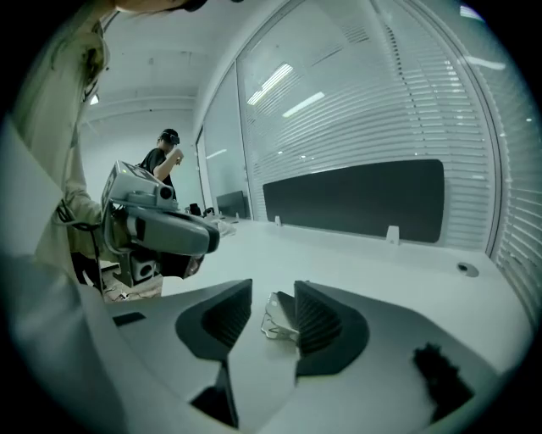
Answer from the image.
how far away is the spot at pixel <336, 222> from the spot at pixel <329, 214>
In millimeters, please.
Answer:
roughly 42 mm
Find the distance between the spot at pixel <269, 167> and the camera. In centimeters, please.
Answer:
roughly 71.4 cm
